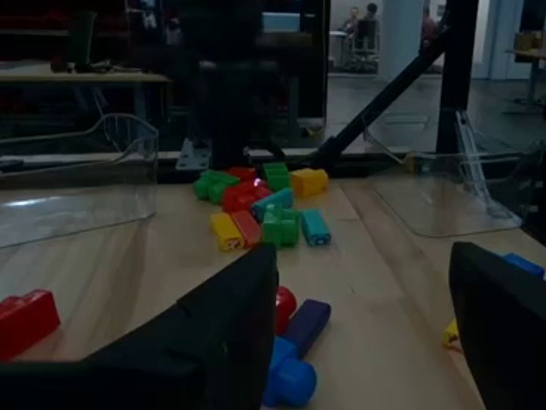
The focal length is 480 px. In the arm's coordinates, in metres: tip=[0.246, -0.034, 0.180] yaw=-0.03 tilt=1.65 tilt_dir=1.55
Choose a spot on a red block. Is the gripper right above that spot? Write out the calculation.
Red block: at (2, 334)
Spot straight below the gripper: below the picture
Gap right in the picture ≈ -0.246 m
Gap up in the picture ≈ 0.204 m
Picture right, in the arm's axes = (cos(yaw), sin(yaw)) = (cos(-0.03), sin(-0.03)) = (1.000, -0.030)
Picture up, in the arm's axes = (-sin(yaw), cos(yaw)) = (0.030, 1.000)
Move = gap right × picture right + gap up × picture up = -0.246 × (1.000, -0.030) + 0.204 × (0.030, 1.000) = (-0.240, 0.211) m
Goal = tip + move = (0.246, -0.034) + (-0.240, 0.211) = (0.006, 0.177) m
Distance to move = √((-0.240)² + 0.211²) = 0.320 m
Lined up (within 0.02 m)? 0.320 ≥ 0.02, so no
